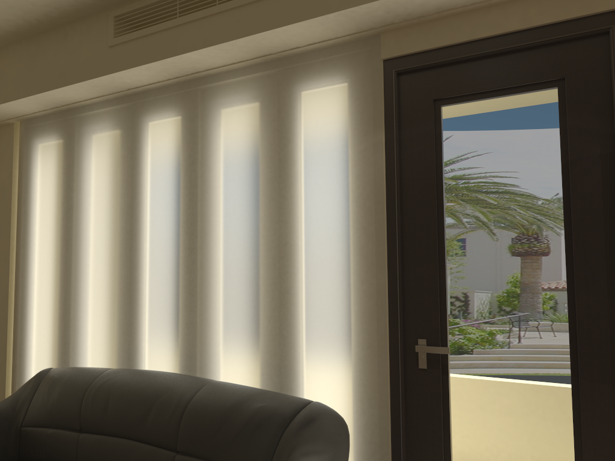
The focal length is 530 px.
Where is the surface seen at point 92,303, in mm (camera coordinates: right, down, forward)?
(-1394, 472, 3447)

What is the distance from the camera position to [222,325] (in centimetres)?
292

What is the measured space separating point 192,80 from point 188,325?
4.68 ft

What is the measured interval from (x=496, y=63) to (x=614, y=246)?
0.91m

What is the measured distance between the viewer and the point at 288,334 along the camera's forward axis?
2.71 m

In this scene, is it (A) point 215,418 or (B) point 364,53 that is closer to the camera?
(A) point 215,418

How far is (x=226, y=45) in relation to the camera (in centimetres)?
270

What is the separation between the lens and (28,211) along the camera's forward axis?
3843 mm

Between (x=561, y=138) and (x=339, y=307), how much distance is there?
122 cm

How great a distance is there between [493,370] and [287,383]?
1001 mm

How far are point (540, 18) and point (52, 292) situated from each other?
334cm

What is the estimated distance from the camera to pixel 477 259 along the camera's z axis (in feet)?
7.68

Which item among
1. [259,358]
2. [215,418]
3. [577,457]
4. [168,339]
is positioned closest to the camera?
[577,457]

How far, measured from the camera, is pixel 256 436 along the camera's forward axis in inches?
91.1

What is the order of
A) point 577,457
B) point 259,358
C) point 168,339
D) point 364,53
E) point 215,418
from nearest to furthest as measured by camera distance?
point 577,457
point 215,418
point 364,53
point 259,358
point 168,339

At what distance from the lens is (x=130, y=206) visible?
3328mm

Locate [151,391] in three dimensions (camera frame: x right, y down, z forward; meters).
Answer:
(-0.78, 0.81, 2.67)

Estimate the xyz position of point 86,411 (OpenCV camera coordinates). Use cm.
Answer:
(-116, 95, 279)

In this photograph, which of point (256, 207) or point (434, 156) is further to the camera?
point (256, 207)

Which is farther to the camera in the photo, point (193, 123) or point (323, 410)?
point (193, 123)

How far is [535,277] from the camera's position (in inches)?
87.4

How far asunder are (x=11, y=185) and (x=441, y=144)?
3231mm

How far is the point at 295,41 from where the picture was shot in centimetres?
266
